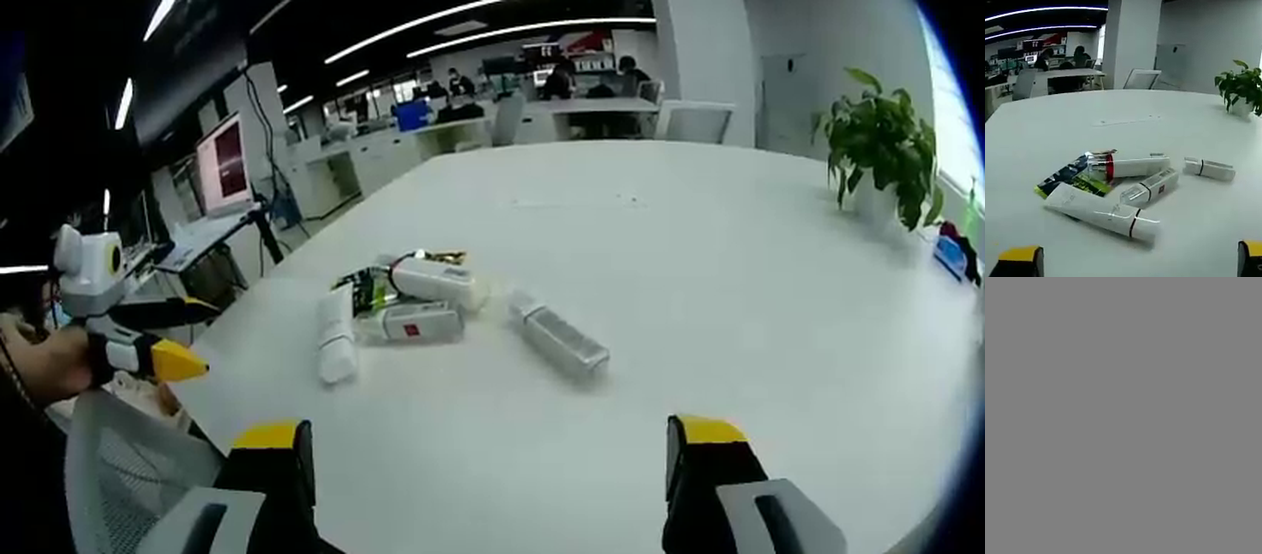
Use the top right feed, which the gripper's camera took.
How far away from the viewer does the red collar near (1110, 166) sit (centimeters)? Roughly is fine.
33 cm or so.
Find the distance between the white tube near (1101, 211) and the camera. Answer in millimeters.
Looks like 240 mm.
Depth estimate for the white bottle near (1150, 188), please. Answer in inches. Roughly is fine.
11 in or so.
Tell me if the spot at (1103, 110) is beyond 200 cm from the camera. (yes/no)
no
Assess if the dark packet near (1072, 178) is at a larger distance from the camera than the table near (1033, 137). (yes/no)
no
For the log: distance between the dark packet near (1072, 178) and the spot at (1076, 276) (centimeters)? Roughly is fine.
Close to 19 cm.
